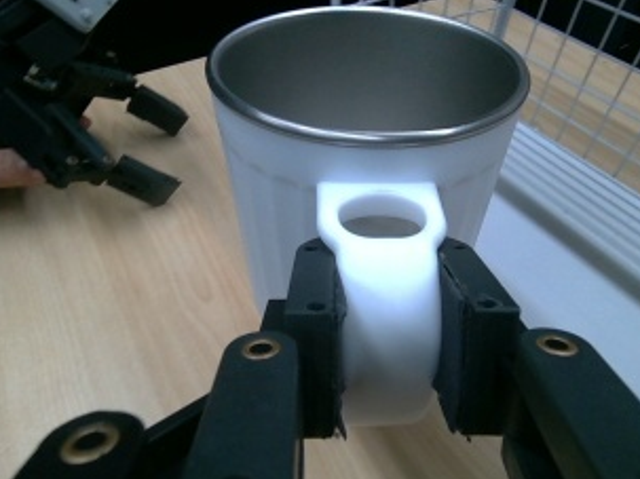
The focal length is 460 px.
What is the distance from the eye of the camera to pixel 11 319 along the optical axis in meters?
0.255

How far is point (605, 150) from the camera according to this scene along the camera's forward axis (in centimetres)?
34.9

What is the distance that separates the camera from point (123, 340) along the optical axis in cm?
24.6

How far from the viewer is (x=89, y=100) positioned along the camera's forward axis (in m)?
0.325

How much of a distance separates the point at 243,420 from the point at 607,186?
12.83 inches

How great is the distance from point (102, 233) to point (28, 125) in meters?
0.075

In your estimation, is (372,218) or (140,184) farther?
(140,184)

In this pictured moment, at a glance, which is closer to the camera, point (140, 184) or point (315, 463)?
point (315, 463)

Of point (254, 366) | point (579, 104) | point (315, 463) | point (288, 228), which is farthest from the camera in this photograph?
point (579, 104)

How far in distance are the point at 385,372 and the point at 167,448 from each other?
3.7 cm

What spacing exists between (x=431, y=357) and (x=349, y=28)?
0.126 metres

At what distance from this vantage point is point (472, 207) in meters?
0.120

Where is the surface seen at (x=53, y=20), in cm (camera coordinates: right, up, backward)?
(-13.6, 11.3, -24.0)

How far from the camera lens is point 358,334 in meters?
0.079

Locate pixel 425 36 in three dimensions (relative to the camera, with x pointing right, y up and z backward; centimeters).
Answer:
(3.6, 7.0, -15.5)

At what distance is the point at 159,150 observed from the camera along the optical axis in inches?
14.00

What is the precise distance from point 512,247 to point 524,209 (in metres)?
0.036

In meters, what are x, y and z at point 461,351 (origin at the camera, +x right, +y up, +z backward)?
(0.022, -0.018, -0.071)

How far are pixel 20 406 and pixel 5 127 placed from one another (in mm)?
146

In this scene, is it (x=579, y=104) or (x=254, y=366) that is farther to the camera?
(x=579, y=104)

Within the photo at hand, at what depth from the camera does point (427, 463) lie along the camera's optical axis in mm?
204

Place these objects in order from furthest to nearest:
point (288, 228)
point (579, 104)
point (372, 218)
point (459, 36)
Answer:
point (579, 104) → point (459, 36) → point (288, 228) → point (372, 218)

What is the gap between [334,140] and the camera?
0.294 ft
